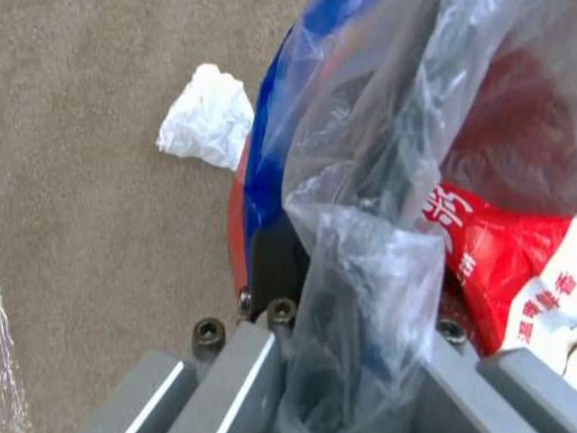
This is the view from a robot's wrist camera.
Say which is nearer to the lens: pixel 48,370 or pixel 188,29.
Pixel 48,370
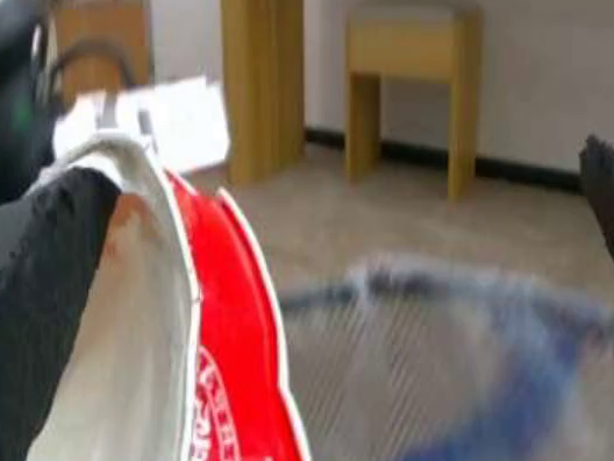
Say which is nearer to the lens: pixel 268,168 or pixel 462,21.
Pixel 462,21
